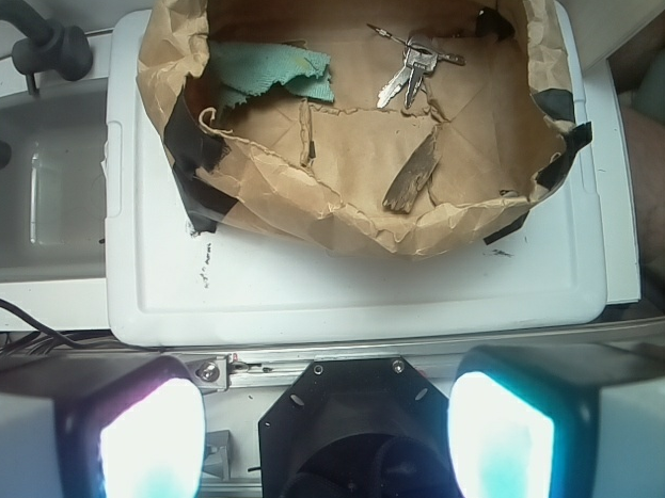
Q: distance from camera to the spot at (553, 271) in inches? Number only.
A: 11.2
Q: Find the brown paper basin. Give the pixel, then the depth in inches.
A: (307, 212), 6.7 inches
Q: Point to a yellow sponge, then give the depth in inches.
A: not in frame
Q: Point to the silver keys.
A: (411, 69)
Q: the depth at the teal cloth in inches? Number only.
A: 10.3
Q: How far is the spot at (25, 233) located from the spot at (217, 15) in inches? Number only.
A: 11.7
